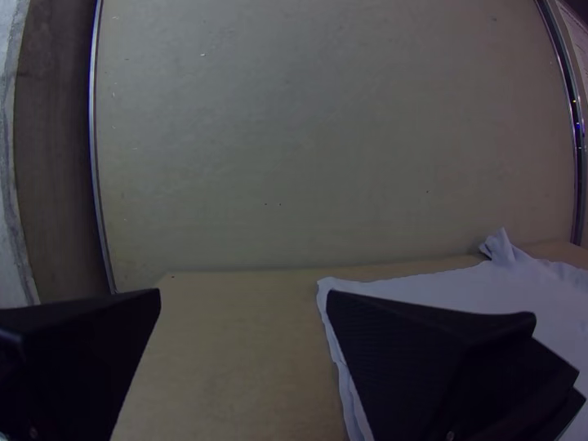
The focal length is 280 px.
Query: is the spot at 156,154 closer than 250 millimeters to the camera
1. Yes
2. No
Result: 2
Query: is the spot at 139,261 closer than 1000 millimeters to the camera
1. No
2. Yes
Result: 2
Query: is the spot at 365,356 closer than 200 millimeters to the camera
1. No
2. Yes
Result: 2
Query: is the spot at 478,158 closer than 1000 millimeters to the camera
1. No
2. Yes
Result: 2
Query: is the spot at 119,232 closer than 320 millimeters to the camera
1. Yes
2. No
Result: 2
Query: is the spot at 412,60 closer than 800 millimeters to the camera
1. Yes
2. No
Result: 1
